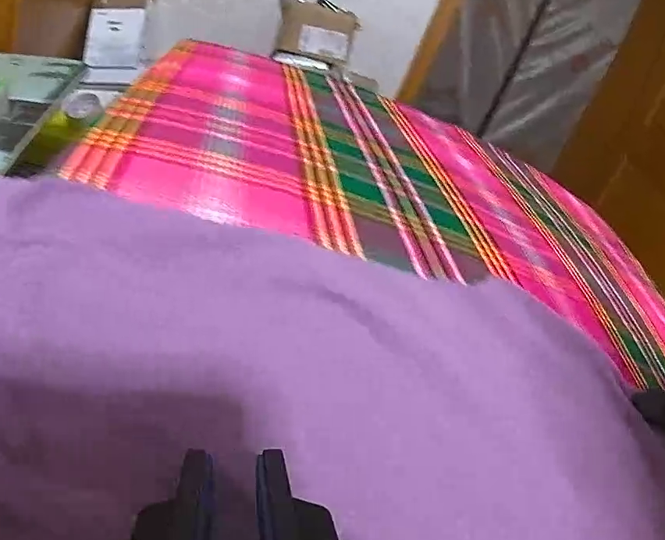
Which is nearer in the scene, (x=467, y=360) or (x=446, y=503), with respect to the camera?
(x=446, y=503)

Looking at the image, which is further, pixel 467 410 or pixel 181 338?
pixel 467 410

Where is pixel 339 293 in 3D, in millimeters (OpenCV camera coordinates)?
(3, 10, 202)

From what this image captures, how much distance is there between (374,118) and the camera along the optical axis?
1.820 ft

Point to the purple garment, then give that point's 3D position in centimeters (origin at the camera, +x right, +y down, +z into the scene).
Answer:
(321, 338), at (-0.4, 2.6, 17.9)

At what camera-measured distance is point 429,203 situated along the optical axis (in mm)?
394

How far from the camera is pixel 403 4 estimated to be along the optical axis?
1.285 meters

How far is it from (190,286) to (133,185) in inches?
4.13

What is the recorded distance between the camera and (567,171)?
5.883 ft

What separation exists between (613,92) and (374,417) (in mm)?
1974

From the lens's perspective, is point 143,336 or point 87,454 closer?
point 87,454

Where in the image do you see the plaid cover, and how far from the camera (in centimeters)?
[243, 135], 35.5 centimeters

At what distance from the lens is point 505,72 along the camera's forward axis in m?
1.673

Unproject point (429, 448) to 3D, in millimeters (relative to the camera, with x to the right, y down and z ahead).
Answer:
(37, 63, 163)

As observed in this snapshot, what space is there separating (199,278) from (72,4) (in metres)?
1.210

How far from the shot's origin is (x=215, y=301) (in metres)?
0.169

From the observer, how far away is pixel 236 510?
4.51 inches

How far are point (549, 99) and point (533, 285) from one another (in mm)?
1717

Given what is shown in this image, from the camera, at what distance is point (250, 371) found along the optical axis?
15.3 centimetres
